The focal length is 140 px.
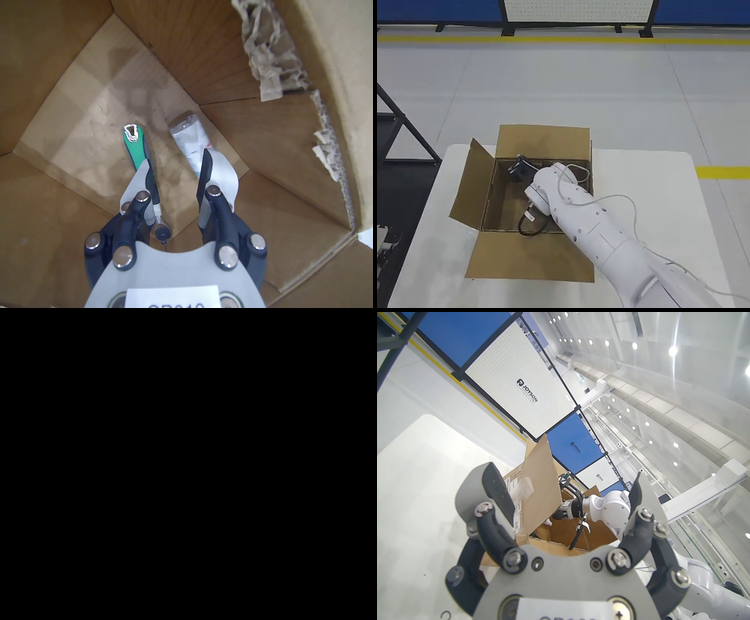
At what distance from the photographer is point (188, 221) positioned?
0.865ft

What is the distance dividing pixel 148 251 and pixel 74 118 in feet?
0.620

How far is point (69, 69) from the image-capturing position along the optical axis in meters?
0.156

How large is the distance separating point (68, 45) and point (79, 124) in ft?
0.289

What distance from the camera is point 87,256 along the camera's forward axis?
0.067 meters

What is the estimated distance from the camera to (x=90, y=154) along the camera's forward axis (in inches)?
7.82

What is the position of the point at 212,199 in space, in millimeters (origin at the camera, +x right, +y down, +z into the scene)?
(19, 24, 84)

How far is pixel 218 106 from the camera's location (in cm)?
14.2

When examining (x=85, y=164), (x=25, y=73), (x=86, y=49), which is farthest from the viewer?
(x=85, y=164)

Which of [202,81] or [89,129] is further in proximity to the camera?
[89,129]

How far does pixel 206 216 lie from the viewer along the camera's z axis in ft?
0.299

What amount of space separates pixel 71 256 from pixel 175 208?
0.147m

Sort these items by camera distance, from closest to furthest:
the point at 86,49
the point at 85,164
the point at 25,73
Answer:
the point at 25,73, the point at 86,49, the point at 85,164

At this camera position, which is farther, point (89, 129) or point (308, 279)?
point (89, 129)

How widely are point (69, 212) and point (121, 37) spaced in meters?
0.223

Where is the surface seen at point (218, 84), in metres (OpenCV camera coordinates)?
(0.030, -0.056, 0.106)

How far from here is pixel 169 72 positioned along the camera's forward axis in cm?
17.7

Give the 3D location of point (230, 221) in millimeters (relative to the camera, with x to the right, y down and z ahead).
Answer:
(26, 33, 73)

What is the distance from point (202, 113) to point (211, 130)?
0.097 ft

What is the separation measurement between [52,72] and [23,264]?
17.9 centimetres

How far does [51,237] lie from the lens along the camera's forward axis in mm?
145

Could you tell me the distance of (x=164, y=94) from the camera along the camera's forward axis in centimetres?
18.6

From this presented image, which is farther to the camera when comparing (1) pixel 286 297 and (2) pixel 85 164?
(2) pixel 85 164
